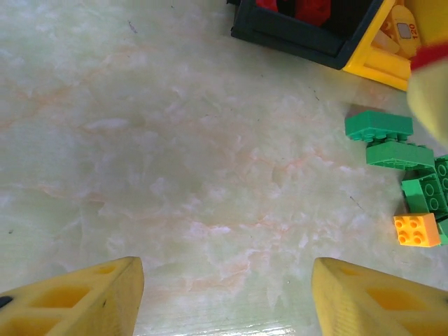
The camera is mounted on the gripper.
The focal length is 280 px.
in-plane offset from the gripper's centerline to the yellow bin seen at (371, 66) (centimetres): right: 14.4 and up: 2.7
planar end effector move to the sticker seen at (406, 29) (centimetres): right: 20.1 and up: 5.8
measured fingertip distance to the orange brick seen at (416, 229) (centimetres): 27.2
the sticker seen at (406, 29) distance from lens (centimetres): 31.0
sensor-to-yellow bin seen at (371, 66) distance (centimetres): 27.7
